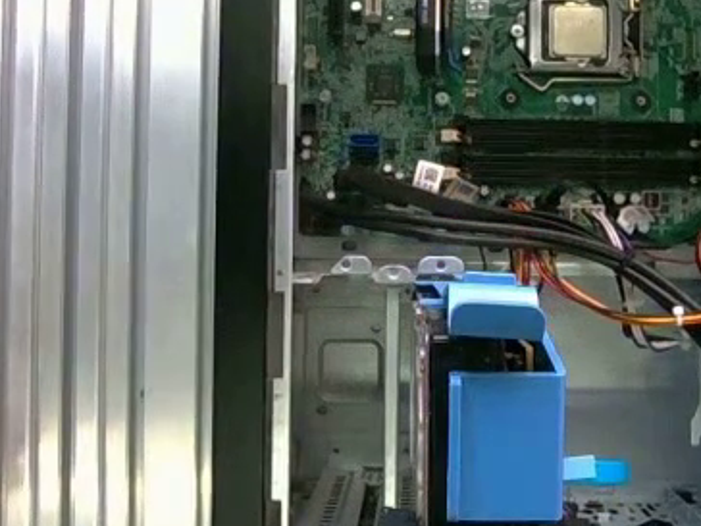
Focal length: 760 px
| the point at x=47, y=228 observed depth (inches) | 18.2 |
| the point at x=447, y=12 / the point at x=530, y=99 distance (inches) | 3.2 |
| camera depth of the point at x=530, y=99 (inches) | 16.6 |
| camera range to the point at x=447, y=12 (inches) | 14.5 |
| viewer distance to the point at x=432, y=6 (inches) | 14.1 |
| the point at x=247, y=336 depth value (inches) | 10.9 |
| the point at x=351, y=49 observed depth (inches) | 16.9 |
